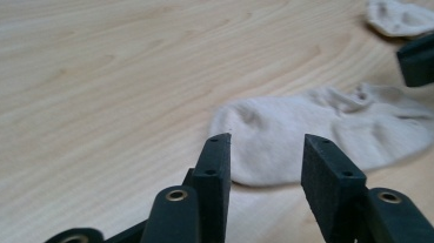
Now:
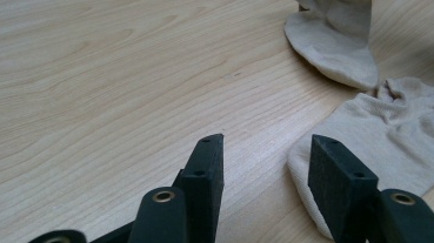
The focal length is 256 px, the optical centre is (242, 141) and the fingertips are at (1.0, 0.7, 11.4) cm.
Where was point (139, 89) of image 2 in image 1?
[113, 124]
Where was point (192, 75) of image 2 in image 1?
[173, 107]
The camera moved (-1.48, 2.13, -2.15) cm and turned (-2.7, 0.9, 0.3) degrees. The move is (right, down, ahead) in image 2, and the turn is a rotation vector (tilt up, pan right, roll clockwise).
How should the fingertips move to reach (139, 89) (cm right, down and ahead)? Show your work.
Same point in image 1: (113, 124)
Lens distortion: small
Without the rotation = (113, 124) rotated by (2.7, -0.9, -0.3) degrees = (107, 112)
Shift in x = 107 − 139 = -32 px
Pixels from centre = 107 − 242 = -135 px
Depth = (focal length × move right − pixels from centre × move ahead) ÷ shift = (256 × (-1.48) − (-135) × (-2.15)) ÷ (-32) = (-378.88 − 290.25) ÷ (-32) = -669.13 ÷ (-32) = 20.9 cm
Right of the camera = (x − centre x) × depth ÷ focal length = (139 − 242) × 20.9 ÷ 256 = -8.4 cm
Down from the camera = (y − centre y) × depth ÷ focal length = (89 − 141) × 20.9 ÷ 256 = -4.2 cm
From the fingertips = (right, down, depth) − fingertips = (-8.4, -4.2, 20.9) − (1.0, 0.7, 11.4) = (-9.4, -4.9, 9.5) cm
Would closing now pinch that exact spot? no
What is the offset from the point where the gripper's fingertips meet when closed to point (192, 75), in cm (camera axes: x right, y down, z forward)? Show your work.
Same point in image 1: (173, 107)
Lens distortion: small
Without the rotation = (173, 107) rotated by (2.7, -0.9, -0.3) degrees = (168, 95)
Shift in x = 168 − 192 = -24 px
Pixels from centre = 168 − 242 = -74 px
Depth = (focal length × move right − pixels from centre × move ahead) ÷ shift = (256 × (-1.48) − (-74) × (-2.15)) ÷ (-24) = (-378.88 − 159.1) ÷ (-24) = -537.98 ÷ (-24) = 22.4 cm
Right of the camera = (x − centre x) × depth ÷ focal length = (192 − 242) × 22.4 ÷ 256 = -4.4 cm
Down from the camera = (y − centre y) × depth ÷ focal length = (75 − 141) × 22.4 ÷ 256 = -5.8 cm
From the fingertips = (right, down, depth) − fingertips = (-4.4, -5.8, 22.4) − (1.0, 0.7, 11.4) = (-5.4, -6.5, 11.0) cm
Would closing now pinch that exact spot? no
